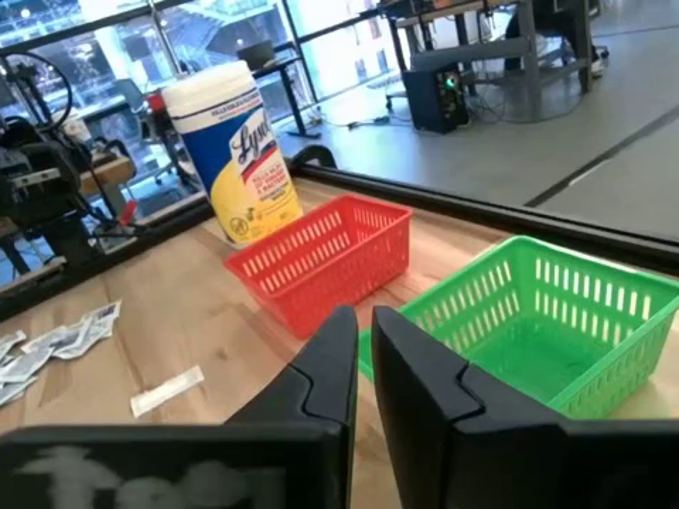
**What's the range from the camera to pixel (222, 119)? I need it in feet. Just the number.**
1.6

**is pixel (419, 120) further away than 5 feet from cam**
Yes

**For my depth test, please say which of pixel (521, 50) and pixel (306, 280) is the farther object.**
pixel (521, 50)

